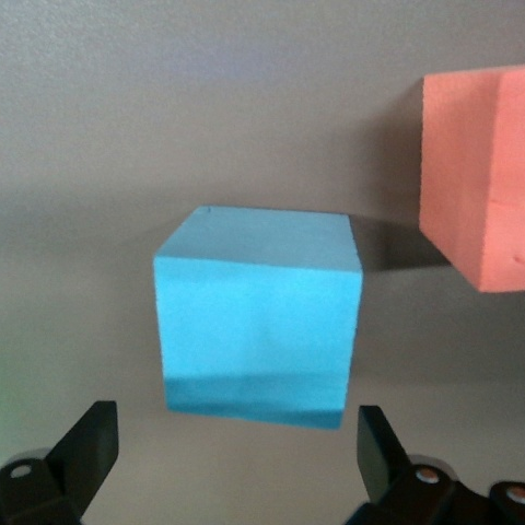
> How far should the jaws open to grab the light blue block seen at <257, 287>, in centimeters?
6.0
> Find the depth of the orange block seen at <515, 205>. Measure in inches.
4.3
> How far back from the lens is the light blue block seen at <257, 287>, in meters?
0.123
